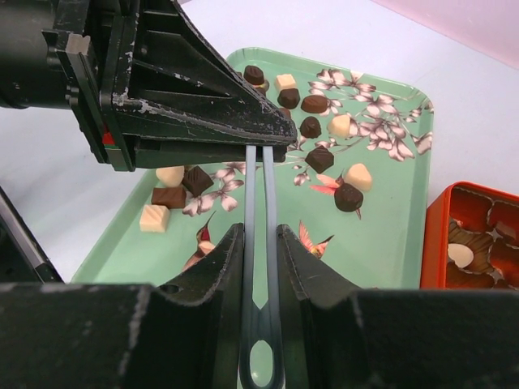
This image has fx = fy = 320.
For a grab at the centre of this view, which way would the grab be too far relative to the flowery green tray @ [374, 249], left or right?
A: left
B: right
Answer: A
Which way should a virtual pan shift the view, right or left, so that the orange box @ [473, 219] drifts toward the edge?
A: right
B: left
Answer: B
